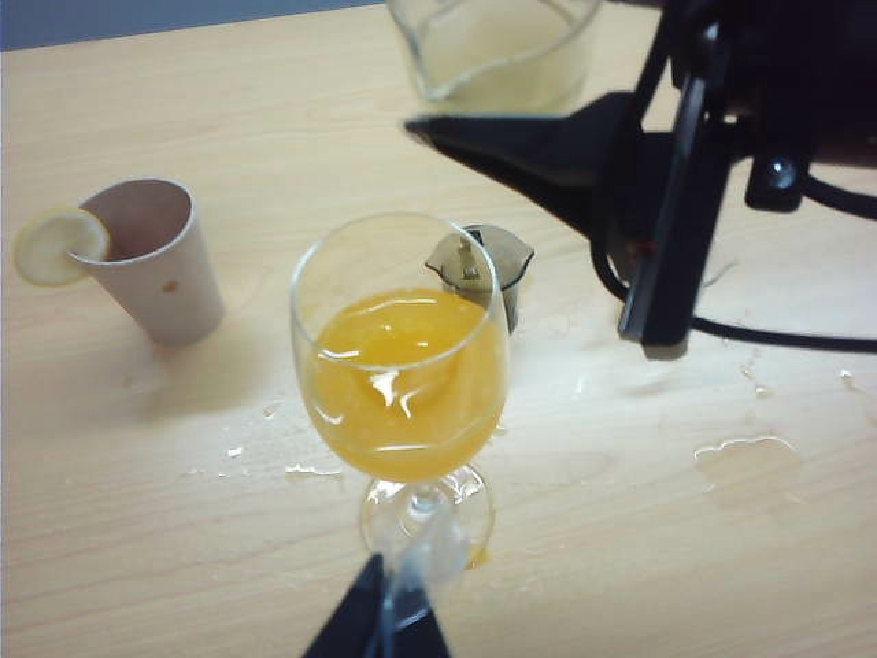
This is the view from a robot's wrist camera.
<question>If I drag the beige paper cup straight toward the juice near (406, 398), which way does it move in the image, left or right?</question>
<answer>Right</answer>
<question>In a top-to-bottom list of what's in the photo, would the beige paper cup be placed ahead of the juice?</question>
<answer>Yes</answer>
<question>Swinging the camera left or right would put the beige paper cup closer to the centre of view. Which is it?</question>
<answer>Left</answer>
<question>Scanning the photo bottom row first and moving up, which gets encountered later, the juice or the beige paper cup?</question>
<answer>The beige paper cup</answer>
